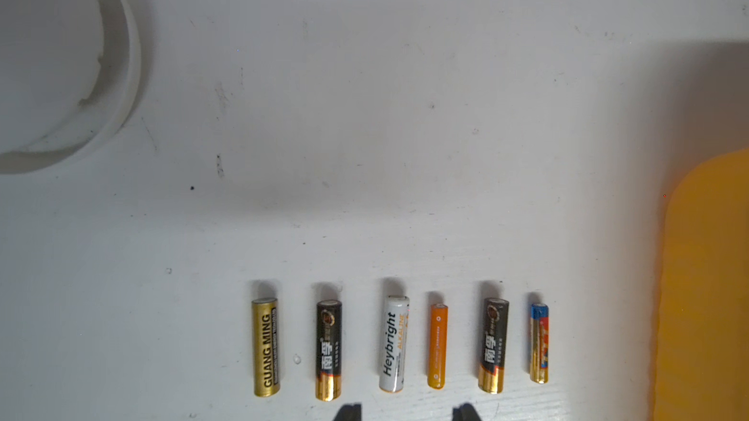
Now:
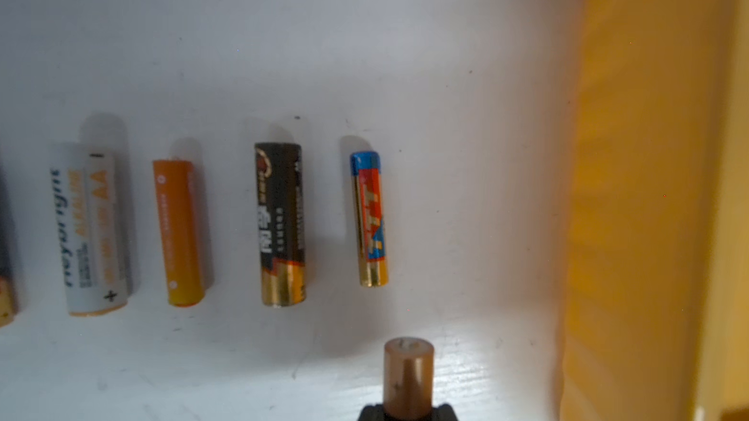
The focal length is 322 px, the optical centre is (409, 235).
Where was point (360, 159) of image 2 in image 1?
[540, 311]
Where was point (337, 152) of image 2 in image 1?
[521, 302]
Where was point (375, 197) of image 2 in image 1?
[546, 332]
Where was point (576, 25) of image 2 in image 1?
[653, 237]
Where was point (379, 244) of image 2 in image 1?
[546, 358]
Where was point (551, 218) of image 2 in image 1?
[638, 343]
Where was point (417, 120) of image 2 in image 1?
[565, 286]
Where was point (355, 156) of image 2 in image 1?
[537, 308]
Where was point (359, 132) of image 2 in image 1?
[533, 290]
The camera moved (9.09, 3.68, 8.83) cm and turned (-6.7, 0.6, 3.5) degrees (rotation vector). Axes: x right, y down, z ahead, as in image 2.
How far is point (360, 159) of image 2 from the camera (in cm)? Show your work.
Match in image 1: (540, 311)
Lens distortion: small
With the camera's turn undone = (540, 311) rotated by (6.7, -0.6, -3.5) degrees = (537, 264)
Parallax in x = 537 - 360 = 177 px
Pixels from centre = 537 - 409 = 128 px
Depth = (focal length * move right - pixels from centre * move ahead) / parallax = (322 * 9.09 - 128 * 8.83) / 177 = (2926.98 - 1130.24) / 177 = 1796.74 / 177 = 10.2 cm
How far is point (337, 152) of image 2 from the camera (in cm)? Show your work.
Match in image 1: (521, 302)
Lens distortion: small
With the camera's turn undone = (521, 302) rotated by (6.7, -0.6, -3.5) degrees = (518, 257)
Parallax in x = 518 - 337 = 181 px
Pixels from centre = 518 - 409 = 109 px
Depth = (focal length * move right - pixels from centre * move ahead) / parallax = (322 * 9.09 - 109 * 8.83) / 181 = (2926.98 - 962.47) / 181 = 1964.51 / 181 = 10.9 cm
